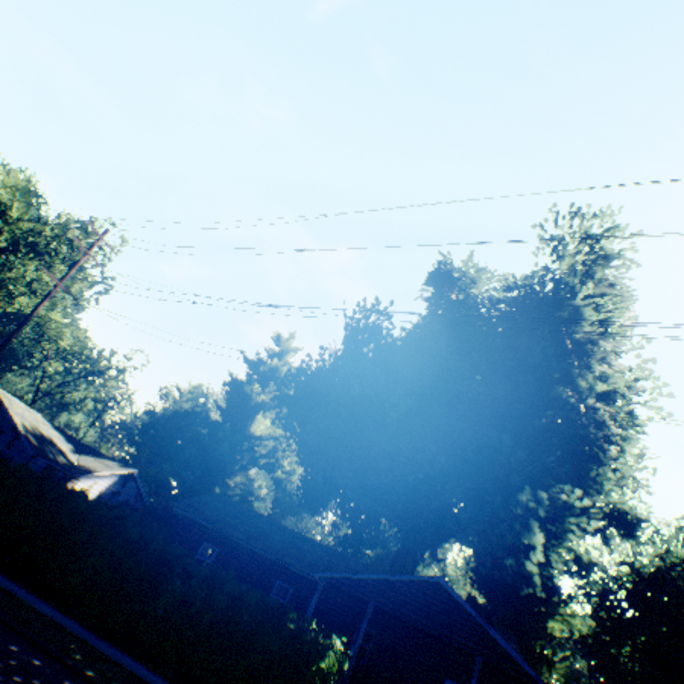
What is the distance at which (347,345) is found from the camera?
30090mm

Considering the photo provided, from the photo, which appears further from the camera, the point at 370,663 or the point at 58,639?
the point at 370,663

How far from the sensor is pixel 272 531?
32.6 m

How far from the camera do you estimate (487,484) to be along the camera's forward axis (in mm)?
26623

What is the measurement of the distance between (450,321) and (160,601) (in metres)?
26.0

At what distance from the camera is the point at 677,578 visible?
160ft

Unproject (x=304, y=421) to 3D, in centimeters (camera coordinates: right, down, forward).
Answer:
(-274, 575, 3576)

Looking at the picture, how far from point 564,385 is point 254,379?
29864 millimetres

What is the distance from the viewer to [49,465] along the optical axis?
99.0ft

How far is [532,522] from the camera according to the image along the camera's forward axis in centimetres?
2407

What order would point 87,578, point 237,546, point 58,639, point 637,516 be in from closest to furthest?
point 58,639, point 87,578, point 237,546, point 637,516

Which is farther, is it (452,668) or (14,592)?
(452,668)

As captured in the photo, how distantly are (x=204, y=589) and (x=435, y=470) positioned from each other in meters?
17.1

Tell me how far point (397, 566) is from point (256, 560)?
37.4 feet

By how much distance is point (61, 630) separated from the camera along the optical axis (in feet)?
44.3

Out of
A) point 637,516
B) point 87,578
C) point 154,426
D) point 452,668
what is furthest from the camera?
point 154,426

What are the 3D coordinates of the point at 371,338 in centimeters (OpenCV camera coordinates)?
(163, -23, 2739)

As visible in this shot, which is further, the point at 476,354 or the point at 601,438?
the point at 601,438

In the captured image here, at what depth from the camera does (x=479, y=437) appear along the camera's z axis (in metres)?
26.5

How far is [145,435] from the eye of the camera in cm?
6542

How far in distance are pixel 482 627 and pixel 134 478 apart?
92.4 ft

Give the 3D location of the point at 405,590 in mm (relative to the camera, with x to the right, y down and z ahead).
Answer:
(2904, 11517, 23679)

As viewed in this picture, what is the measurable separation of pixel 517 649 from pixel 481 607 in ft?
22.5
